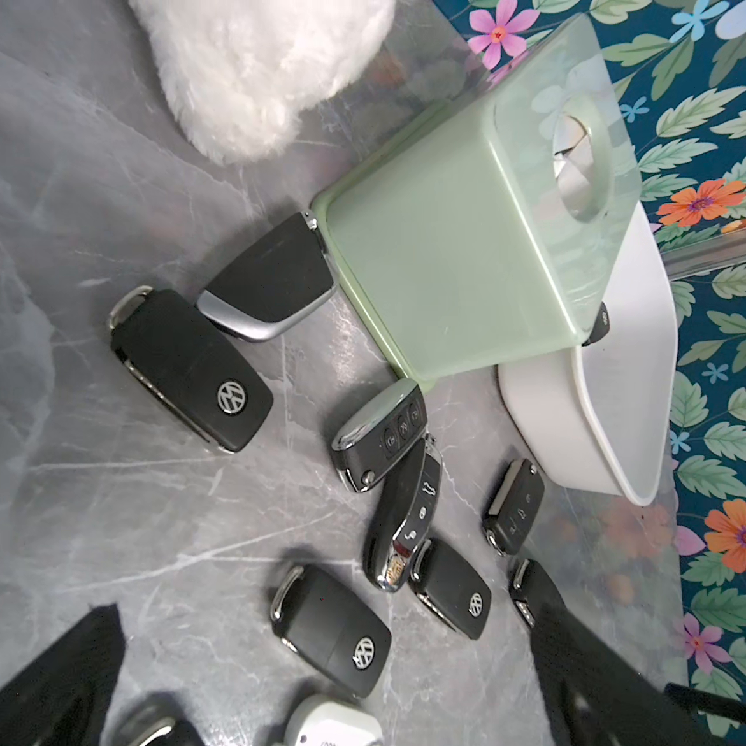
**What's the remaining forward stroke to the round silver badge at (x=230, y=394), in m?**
around 0.087 m

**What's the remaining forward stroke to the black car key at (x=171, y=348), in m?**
around 0.085 m

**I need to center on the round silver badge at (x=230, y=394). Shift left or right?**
left

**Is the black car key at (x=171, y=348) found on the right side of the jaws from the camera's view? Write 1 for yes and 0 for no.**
0

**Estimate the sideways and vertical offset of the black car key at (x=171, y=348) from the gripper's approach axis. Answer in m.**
0.061 m to the left and 0.028 m up

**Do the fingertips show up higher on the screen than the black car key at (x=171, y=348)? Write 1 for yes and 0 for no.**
0

